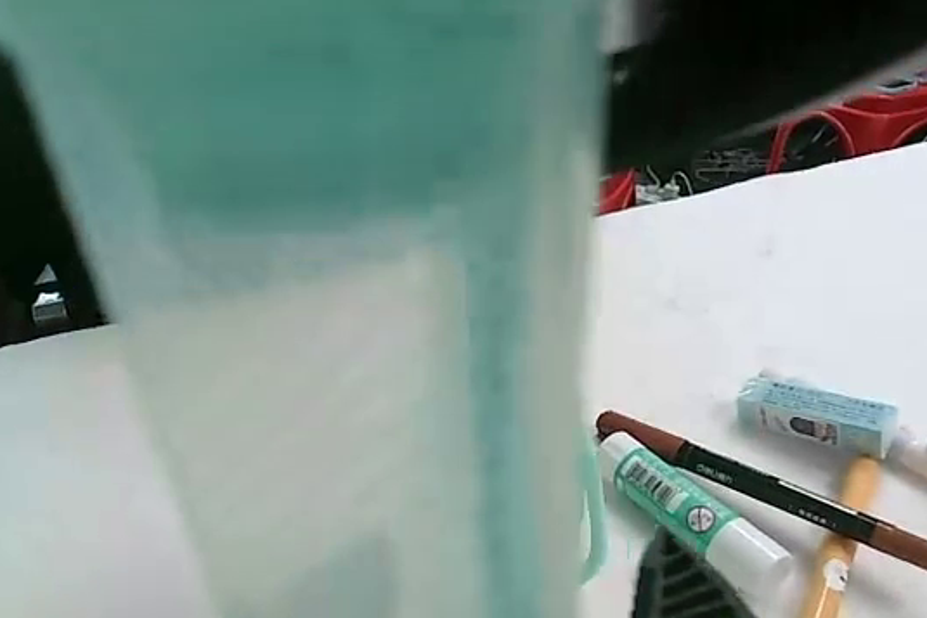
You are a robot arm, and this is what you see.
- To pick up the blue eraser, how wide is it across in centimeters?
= 1.9
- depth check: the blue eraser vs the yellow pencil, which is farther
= blue eraser
